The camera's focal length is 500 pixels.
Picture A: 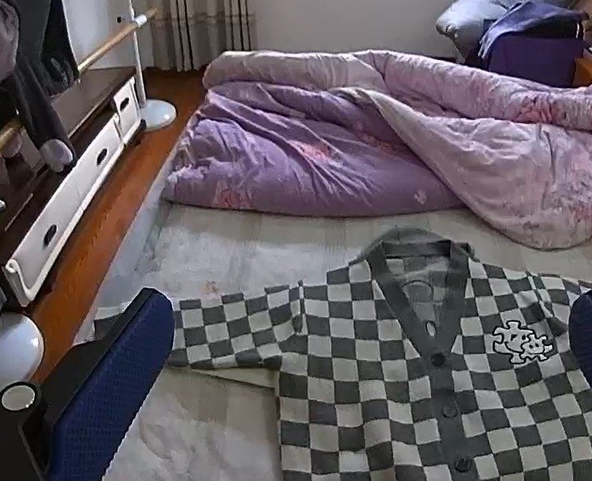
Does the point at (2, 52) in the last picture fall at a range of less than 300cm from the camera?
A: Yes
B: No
A: Yes
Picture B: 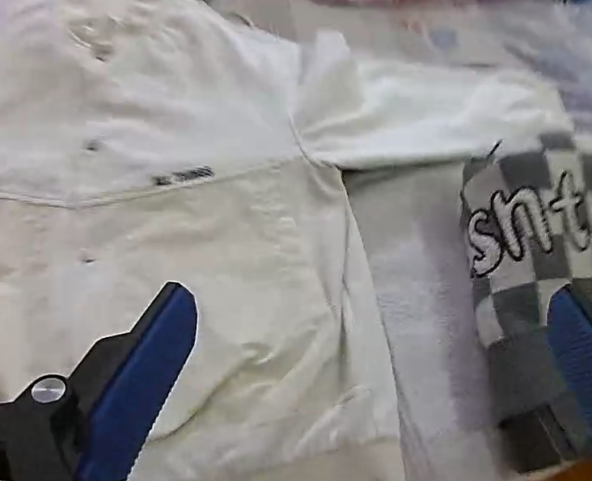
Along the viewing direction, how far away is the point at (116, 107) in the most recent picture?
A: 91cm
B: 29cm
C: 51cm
C: 51cm
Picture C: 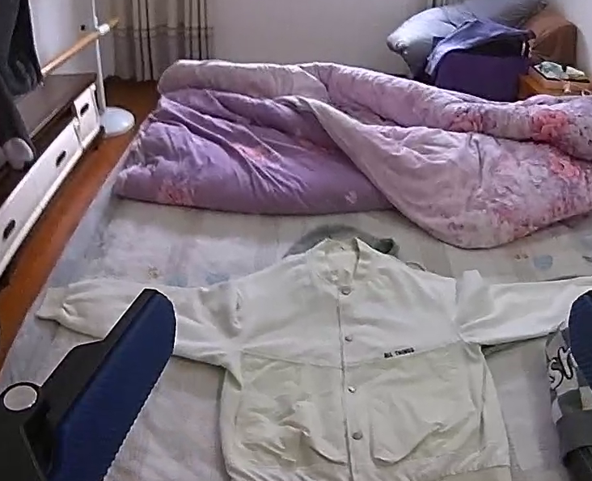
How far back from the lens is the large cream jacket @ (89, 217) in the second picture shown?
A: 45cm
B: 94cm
A: 45cm
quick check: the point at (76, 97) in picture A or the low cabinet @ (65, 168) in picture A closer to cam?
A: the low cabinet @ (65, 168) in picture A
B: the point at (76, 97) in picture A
A: the low cabinet @ (65, 168) in picture A
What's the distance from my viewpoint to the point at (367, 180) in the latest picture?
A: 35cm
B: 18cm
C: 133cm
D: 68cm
C: 133cm
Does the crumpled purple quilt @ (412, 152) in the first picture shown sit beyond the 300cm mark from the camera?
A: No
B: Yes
A: No
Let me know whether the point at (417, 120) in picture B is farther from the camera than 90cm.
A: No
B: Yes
A: No
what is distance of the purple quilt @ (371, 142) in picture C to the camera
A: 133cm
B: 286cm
A: 133cm
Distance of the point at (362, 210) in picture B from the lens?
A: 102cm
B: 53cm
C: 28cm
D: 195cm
B: 53cm
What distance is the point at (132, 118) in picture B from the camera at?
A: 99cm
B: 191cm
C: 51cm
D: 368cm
C: 51cm
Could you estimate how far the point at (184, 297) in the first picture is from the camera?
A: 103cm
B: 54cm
A: 103cm
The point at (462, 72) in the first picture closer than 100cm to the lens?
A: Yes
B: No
B: No
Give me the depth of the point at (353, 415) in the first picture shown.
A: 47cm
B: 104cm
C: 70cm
C: 70cm
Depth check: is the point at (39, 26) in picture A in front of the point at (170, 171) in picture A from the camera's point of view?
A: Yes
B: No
B: No
